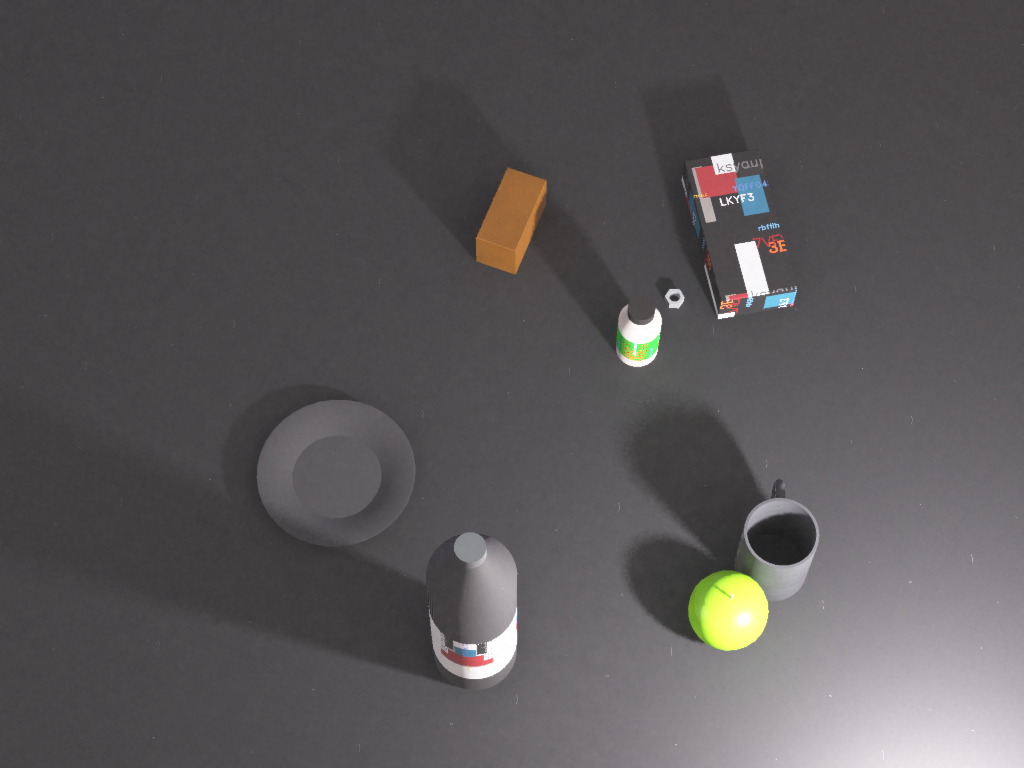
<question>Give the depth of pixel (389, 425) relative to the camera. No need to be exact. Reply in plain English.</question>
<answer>Pixel (389, 425) lies at roughly 2.4 m from the camera.</answer>
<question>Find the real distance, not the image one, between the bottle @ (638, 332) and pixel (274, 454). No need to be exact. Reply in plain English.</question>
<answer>Measured point to point, the bottle @ (638, 332) and pixel (274, 454) are 0.4 m apart.</answer>
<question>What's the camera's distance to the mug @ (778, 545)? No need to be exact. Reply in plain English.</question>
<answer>The estimated depth of the mug @ (778, 545) from the camera is 2.3 m.</answer>
